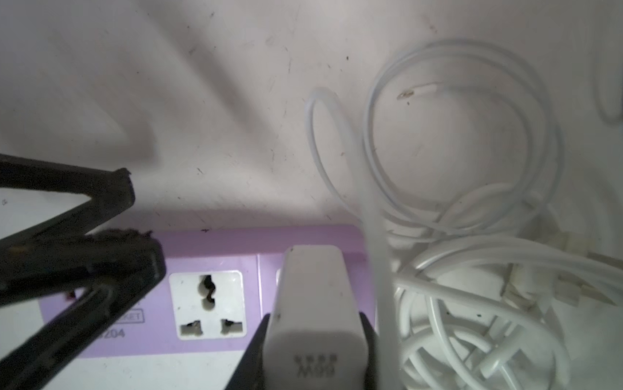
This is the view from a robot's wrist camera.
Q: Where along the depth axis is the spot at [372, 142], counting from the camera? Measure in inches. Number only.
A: 5.0
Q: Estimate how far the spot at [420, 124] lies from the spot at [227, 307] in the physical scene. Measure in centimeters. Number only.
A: 12.5
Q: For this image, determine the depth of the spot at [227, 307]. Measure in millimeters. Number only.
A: 113
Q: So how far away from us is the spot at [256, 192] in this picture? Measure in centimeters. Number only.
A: 13.2
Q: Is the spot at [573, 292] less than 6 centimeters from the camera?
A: no
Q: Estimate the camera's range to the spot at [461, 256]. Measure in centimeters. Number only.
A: 12.4
